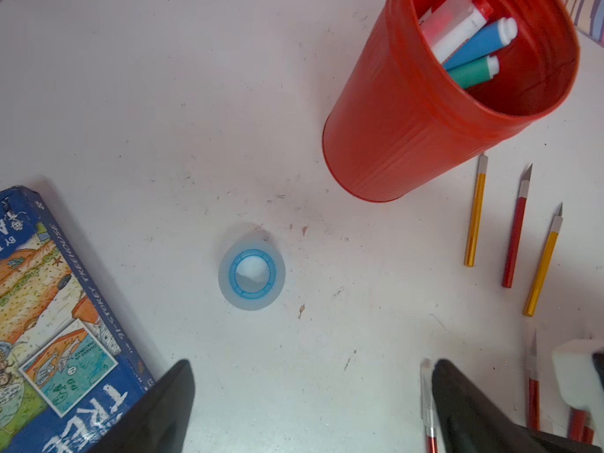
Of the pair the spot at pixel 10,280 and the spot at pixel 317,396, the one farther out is the spot at pixel 317,396.
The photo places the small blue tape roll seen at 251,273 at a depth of 24.2 cm.
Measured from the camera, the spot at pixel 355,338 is 25.2 cm away.
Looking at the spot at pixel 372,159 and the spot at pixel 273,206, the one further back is the spot at pixel 273,206.
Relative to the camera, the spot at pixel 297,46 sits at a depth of 28.7 cm.
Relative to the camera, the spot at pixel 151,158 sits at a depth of 24.3 cm.
